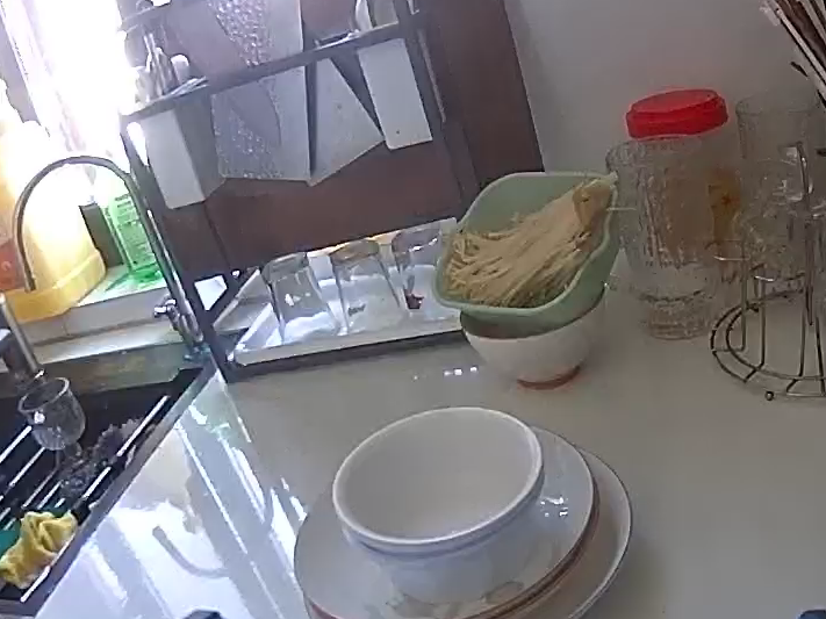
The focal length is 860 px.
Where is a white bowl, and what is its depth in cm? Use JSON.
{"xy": [553, 358], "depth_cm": 66.1}
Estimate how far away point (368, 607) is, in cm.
48.5
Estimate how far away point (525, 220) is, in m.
0.645
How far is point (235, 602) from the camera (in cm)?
55.9
